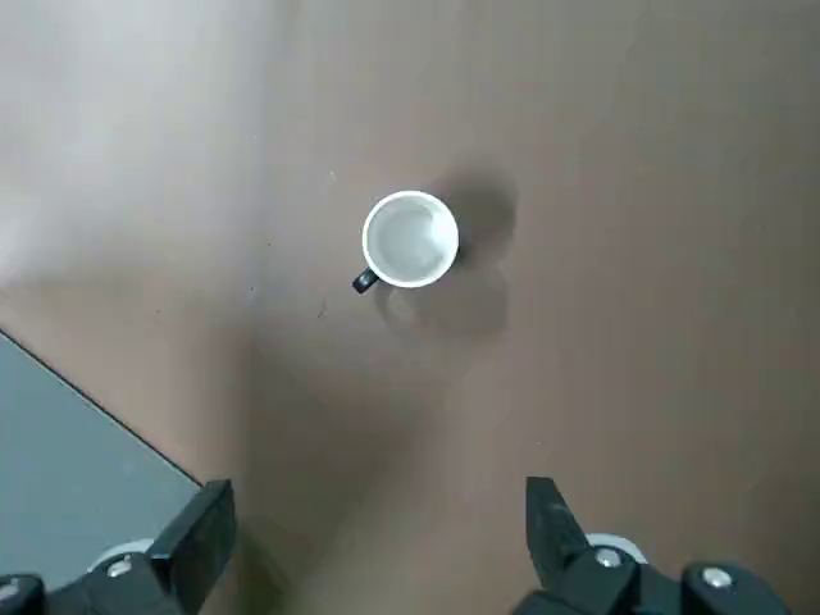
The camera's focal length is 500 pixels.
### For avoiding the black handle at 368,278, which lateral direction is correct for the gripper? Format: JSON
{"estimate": "right"}

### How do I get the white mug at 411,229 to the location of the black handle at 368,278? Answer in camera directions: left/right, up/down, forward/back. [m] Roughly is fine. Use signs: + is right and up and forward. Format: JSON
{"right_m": -0.05, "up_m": -0.06, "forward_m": -0.06}

